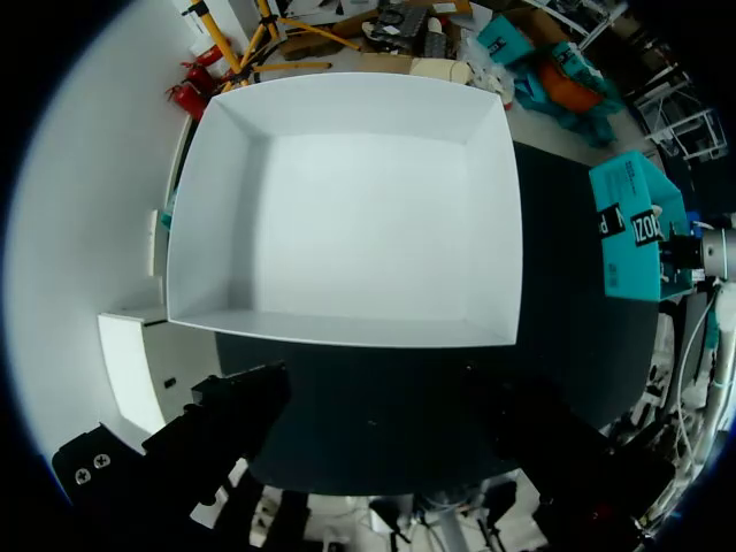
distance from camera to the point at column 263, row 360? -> 0.344 metres
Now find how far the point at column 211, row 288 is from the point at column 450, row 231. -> 0.359 metres
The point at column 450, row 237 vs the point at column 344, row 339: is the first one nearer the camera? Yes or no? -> No
